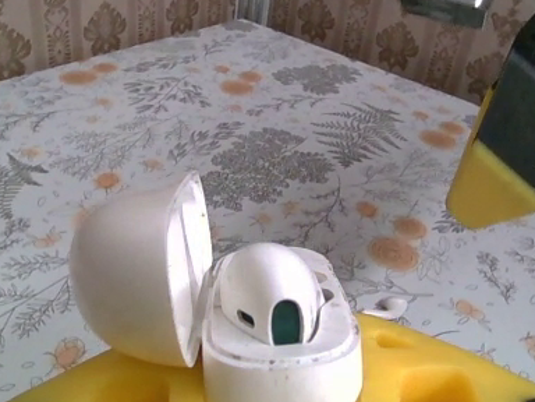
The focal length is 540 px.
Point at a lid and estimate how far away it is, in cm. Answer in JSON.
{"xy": [141, 261], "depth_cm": 6.1}
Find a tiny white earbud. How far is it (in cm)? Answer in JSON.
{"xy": [392, 307], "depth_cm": 36.0}
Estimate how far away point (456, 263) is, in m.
0.420
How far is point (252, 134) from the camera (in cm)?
55.7
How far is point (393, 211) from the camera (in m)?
0.468
